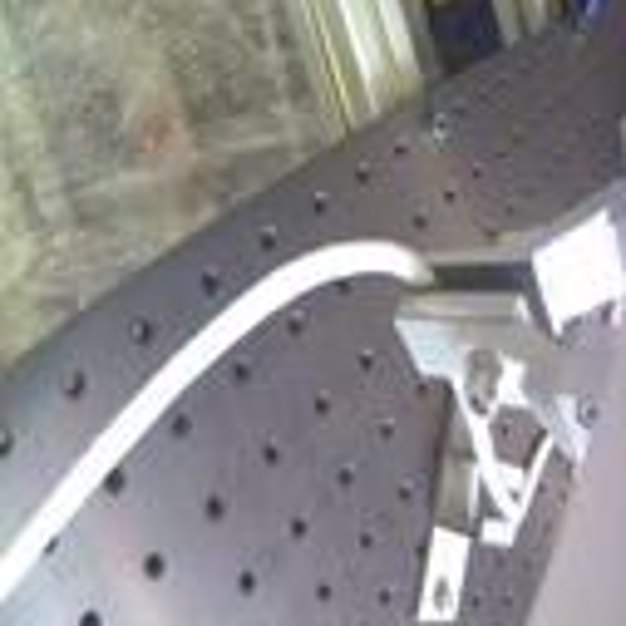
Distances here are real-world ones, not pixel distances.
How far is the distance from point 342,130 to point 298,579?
157 mm

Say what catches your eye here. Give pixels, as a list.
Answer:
- cable (273, 303)

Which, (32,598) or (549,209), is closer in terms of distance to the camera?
(32,598)

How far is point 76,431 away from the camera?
0.457 ft

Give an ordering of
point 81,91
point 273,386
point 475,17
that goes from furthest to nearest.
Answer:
point 475,17
point 81,91
point 273,386

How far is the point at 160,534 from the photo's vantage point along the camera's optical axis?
0.154 m

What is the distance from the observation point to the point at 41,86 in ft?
0.784

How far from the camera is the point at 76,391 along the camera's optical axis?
5.74 inches

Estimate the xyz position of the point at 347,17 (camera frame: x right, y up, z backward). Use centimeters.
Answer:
(1.6, 10.0, -22.2)

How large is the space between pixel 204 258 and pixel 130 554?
7.4 cm

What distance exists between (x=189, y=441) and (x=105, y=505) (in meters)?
0.031

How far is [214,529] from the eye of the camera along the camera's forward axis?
0.541 ft

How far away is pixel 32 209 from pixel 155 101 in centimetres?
8.5

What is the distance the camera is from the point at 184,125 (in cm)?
29.2

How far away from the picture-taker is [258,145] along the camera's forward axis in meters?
0.322

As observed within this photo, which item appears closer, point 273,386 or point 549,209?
point 273,386

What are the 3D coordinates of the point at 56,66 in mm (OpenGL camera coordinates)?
(-134, 97, -243)

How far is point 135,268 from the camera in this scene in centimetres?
26.8
